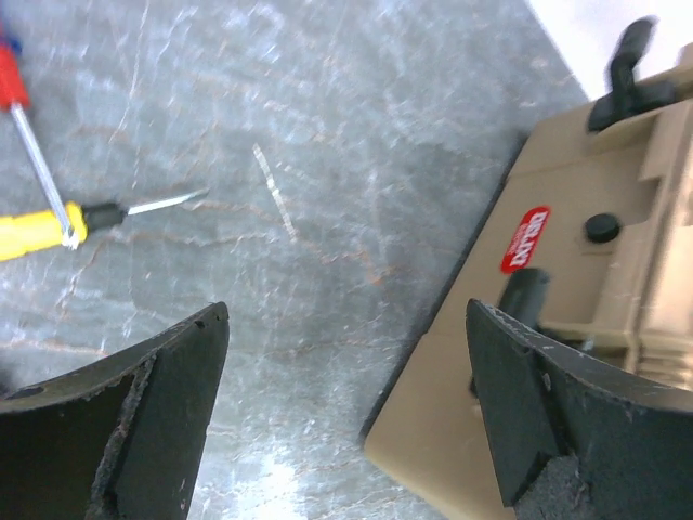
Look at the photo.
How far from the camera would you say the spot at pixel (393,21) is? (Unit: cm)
About 36.4 centimeters from the camera.
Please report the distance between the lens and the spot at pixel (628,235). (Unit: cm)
I'd say 26.0 centimeters.
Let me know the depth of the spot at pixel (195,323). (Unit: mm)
Around 123 millimeters.
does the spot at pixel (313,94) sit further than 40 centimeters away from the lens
No
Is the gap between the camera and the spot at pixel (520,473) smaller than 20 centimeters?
Yes
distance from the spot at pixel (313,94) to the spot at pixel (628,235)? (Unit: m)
~0.231 meters
